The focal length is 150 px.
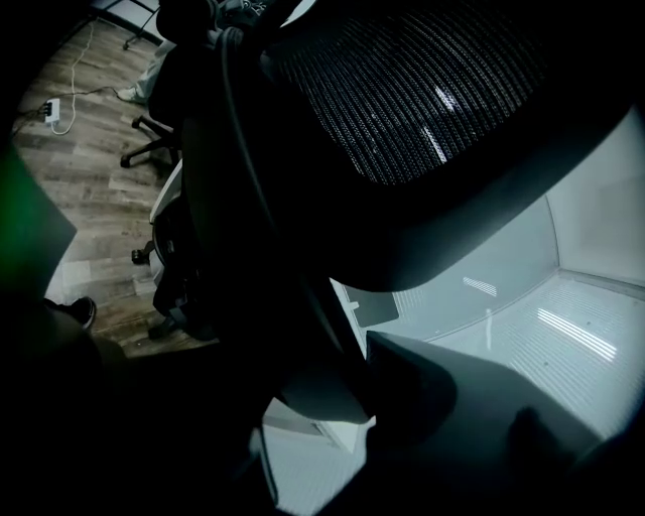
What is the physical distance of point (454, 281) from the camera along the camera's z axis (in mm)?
701

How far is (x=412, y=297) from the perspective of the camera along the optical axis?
0.773 m

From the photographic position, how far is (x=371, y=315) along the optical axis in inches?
33.06

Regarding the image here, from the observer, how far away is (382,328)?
82.7cm

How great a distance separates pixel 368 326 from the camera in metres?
0.847

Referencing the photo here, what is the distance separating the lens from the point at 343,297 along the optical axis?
0.880m

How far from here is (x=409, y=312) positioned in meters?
0.781

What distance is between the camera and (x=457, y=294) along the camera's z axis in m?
0.698
